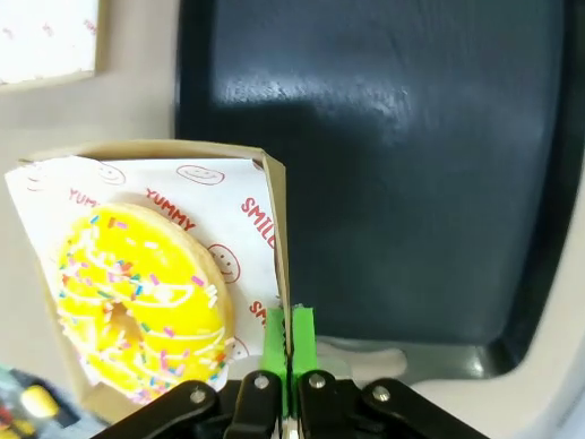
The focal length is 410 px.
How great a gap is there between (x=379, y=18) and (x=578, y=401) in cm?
185.3

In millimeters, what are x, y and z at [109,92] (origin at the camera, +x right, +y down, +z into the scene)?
(-140, -98, 282)

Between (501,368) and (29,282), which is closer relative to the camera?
(501,368)

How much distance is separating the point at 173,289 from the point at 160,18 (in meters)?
0.213

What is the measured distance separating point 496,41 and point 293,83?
0.146m

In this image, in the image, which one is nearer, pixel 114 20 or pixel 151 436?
pixel 151 436

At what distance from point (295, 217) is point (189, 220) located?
0.155 m

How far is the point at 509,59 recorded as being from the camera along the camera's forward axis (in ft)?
0.801

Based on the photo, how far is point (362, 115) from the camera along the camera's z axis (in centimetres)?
26.7

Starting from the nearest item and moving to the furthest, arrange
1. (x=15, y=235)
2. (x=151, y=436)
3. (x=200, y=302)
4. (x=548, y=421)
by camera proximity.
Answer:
(x=151, y=436)
(x=200, y=302)
(x=15, y=235)
(x=548, y=421)

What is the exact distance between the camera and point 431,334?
0.318 metres

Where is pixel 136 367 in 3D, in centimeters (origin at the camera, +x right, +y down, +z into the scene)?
(-6.8, 6.5, 16.2)

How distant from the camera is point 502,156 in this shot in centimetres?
26.6

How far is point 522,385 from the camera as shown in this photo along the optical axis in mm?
337

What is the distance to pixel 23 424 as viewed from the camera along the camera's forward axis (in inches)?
24.91

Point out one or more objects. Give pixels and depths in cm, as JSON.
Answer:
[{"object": "yellow sprinkled donut", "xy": [138, 287], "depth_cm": 14.7}, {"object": "cardboard box", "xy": [179, 161], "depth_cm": 13.6}]

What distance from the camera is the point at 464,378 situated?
309mm

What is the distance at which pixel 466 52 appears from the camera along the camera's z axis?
24.7cm
